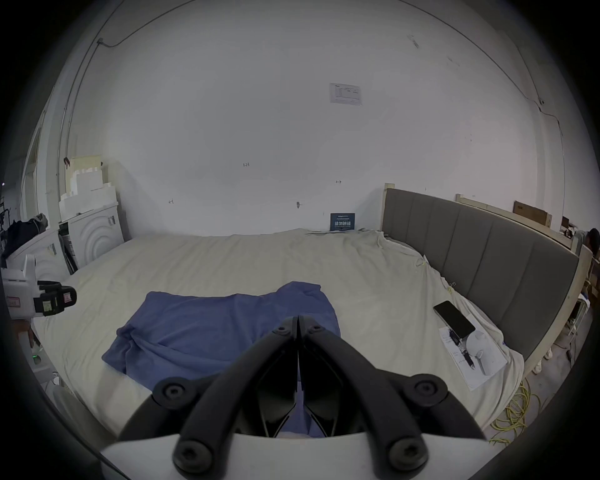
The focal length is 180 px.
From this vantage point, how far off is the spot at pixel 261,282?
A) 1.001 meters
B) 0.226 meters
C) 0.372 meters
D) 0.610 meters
D)
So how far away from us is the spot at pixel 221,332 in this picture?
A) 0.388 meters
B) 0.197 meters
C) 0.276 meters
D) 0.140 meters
A)
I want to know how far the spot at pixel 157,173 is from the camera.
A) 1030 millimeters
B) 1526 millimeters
A)
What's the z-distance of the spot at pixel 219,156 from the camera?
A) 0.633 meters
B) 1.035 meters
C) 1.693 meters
B)
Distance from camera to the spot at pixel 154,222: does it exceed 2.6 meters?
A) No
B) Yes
A)
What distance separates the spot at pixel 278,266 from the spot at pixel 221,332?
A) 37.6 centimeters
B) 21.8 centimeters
A)
